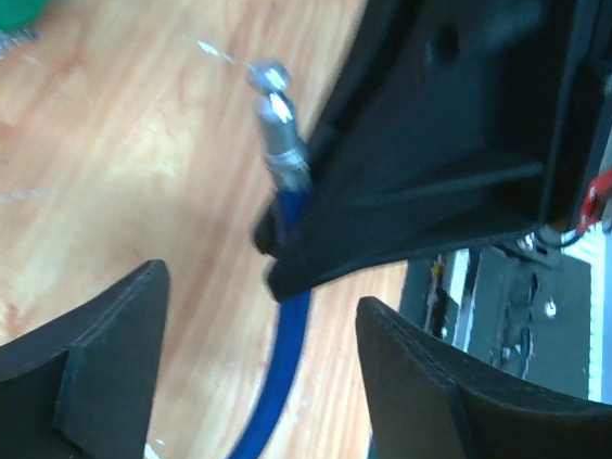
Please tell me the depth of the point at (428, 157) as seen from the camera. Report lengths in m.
0.123 metres

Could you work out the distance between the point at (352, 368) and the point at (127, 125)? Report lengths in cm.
20.0 centimetres

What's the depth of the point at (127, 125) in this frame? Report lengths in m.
0.279 metres

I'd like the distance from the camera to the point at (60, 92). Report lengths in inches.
10.6 inches

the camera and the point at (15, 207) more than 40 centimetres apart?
Nope

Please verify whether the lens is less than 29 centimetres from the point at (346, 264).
Yep

